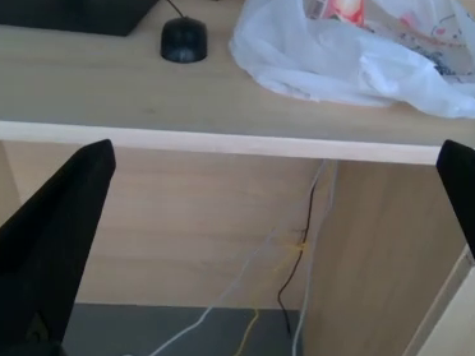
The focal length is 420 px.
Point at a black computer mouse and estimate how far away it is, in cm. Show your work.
Location: (185, 29)
Edge pixels: (161, 40), (206, 40)
Span in pixels = 206 - 161 = 45 px
Actual span ~ 4.9 cm
Distance from the camera = focal length * actual span / span in pixels = 420 * 4.9 / 45 = 45.7 cm
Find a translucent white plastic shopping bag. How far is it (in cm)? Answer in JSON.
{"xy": [423, 60], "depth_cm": 34.0}
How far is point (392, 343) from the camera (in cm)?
64.1
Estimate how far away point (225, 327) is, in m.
1.255
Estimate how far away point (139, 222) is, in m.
1.083
